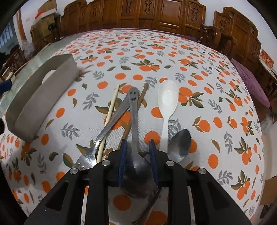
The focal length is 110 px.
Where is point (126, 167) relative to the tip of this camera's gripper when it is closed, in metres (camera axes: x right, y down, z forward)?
(-0.014, 0.023, -0.013)

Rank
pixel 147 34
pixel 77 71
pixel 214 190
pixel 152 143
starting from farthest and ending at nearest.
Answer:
pixel 147 34 → pixel 77 71 → pixel 152 143 → pixel 214 190

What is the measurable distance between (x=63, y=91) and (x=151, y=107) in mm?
183

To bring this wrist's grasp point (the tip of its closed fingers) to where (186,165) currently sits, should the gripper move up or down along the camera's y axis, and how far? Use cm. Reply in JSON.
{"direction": "down", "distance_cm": 2.5}

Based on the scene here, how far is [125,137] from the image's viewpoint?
13.5 cm

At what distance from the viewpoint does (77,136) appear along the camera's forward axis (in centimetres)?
13.5

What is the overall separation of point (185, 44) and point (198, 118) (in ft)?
1.231

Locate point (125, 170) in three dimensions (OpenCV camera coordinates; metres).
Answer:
(-0.014, 0.063, 0.114)

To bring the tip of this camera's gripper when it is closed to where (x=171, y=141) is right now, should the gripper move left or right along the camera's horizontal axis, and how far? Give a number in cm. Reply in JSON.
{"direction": "right", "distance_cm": 4.0}

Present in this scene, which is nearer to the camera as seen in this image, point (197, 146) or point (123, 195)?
point (123, 195)

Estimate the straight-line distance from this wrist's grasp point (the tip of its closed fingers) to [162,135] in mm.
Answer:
34

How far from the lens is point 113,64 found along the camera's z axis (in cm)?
22.6

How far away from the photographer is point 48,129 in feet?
0.454

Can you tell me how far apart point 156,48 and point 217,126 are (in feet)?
0.912

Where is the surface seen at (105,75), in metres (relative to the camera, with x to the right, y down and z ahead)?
(-0.067, -0.086, 0.204)

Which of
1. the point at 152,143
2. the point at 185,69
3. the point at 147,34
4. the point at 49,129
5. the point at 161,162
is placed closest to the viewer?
the point at 161,162

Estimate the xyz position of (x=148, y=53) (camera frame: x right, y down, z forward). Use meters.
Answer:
(0.028, -0.175, 0.259)

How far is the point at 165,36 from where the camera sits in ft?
1.231

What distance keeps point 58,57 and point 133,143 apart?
28.4 cm

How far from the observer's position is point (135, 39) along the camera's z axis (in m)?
0.334

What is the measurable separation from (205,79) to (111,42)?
1.127 ft

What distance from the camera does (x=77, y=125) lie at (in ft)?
0.473

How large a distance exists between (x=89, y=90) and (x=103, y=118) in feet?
0.238

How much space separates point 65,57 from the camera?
0.607 ft

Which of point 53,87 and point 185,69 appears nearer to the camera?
point 53,87

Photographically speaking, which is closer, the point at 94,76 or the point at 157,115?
the point at 157,115

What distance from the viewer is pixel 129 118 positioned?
150 mm
